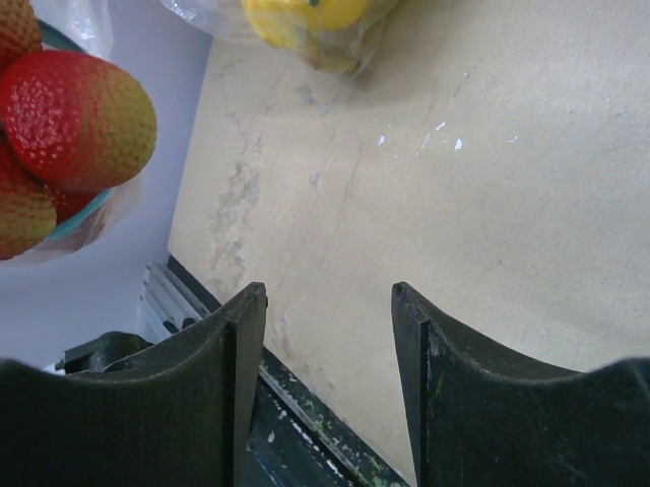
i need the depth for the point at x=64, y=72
Estimated at 10.4cm.
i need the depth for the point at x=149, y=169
Estimated at 63.6cm.
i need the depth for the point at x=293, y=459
Estimated at 35.9cm.
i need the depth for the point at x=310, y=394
Estimated at 35.8cm.
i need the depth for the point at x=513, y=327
Estimated at 23.0cm.
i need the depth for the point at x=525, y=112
Estimated at 23.6cm.
